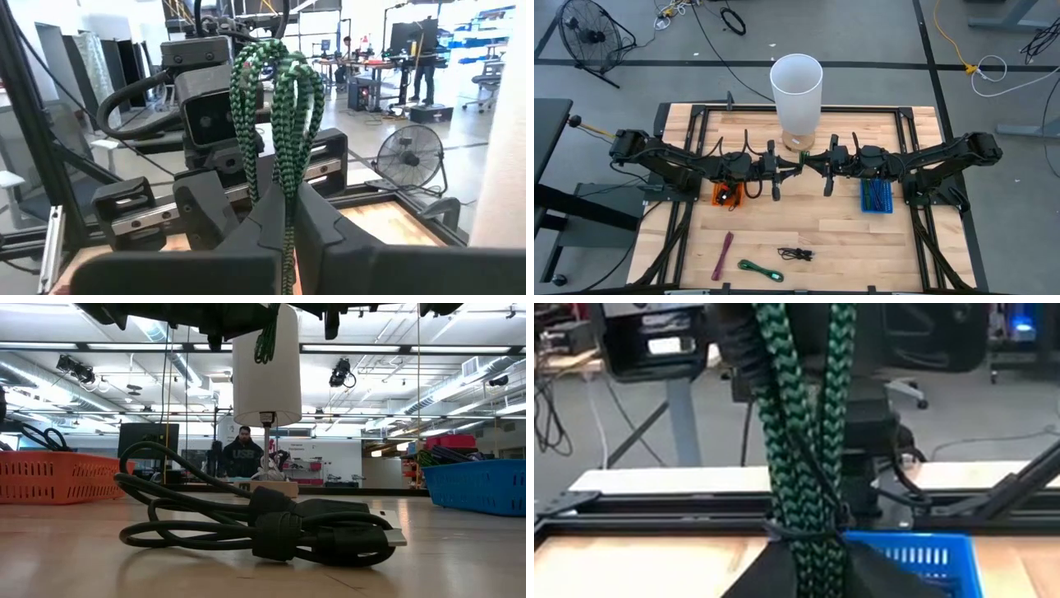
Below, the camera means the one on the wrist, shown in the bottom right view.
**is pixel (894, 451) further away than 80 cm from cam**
no

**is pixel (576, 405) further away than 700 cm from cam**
no

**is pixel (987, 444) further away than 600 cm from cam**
no

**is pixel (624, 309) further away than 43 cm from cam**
no

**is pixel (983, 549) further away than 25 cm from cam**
yes

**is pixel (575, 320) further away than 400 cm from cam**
no

